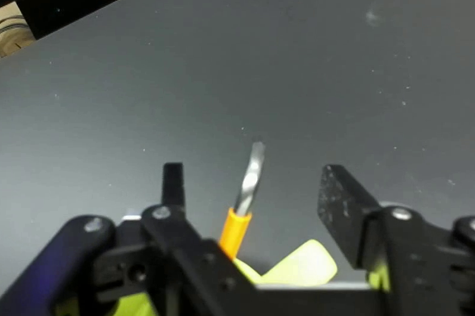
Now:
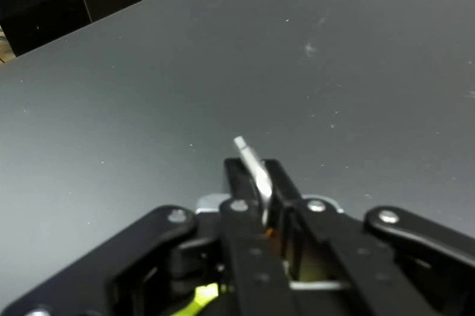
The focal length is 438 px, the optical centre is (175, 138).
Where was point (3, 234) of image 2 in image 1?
[38, 231]
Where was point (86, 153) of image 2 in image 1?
[125, 141]
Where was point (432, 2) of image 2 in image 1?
out of view
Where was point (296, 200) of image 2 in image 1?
on the gripper
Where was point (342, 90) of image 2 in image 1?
[412, 63]
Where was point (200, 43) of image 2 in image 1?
[247, 15]
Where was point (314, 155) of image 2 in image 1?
[384, 138]
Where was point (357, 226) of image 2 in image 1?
on the gripper
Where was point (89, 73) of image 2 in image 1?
[124, 51]
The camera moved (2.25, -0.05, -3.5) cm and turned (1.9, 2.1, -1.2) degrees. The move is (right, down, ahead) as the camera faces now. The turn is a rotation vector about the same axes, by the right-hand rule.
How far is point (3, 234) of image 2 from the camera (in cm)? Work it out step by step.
Match in image 1: (38, 231)
Lens distortion: small
Without the rotation = (38, 231) rotated by (-1.9, -2.1, 1.2) degrees = (17, 244)
Shift in x = 17 - 3 = 14 px
Pixels from centre = 17 - 175 = -158 px
Depth = (focal length * move right - pixels from centre * move ahead) / shift = (438 * 2.25 - (-158) * (-3.5)) / 14 = (985.5 - 553) / 14 = 432.5 / 14 = 30.9 cm
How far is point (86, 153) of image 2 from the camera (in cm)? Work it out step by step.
Match in image 1: (125, 141)
Lens distortion: small
Without the rotation = (125, 141) rotated by (-1.9, -2.1, 1.2) degrees = (108, 154)
Shift in x = 108 - 86 = 22 px
Pixels from centre = 108 - 175 = -67 px
Depth = (focal length * move right - pixels from centre * move ahead) / shift = (438 * 2.25 - (-67) * (-3.5)) / 22 = (985.5 - 234.5) / 22 = 751 / 22 = 34.1 cm
